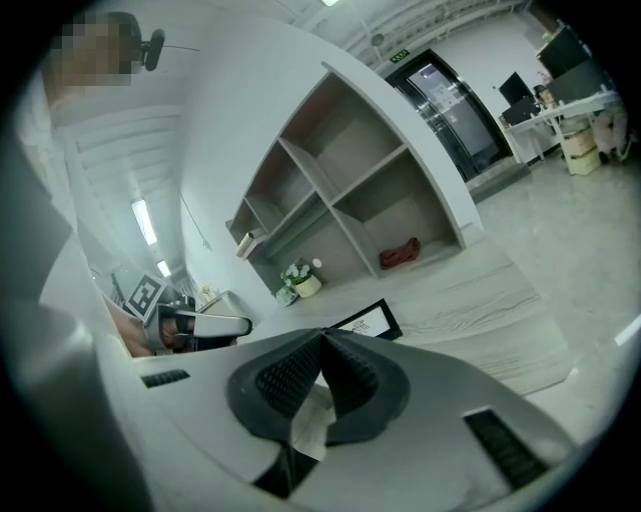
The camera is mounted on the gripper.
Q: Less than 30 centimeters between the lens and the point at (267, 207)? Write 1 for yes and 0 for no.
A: 0
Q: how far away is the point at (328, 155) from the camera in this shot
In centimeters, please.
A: about 47 centimeters
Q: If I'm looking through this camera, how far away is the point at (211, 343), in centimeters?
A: about 17 centimeters
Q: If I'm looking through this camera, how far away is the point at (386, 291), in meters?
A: about 0.37 meters
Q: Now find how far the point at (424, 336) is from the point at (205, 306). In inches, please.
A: about 71 inches
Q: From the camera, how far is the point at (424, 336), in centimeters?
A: about 19 centimeters
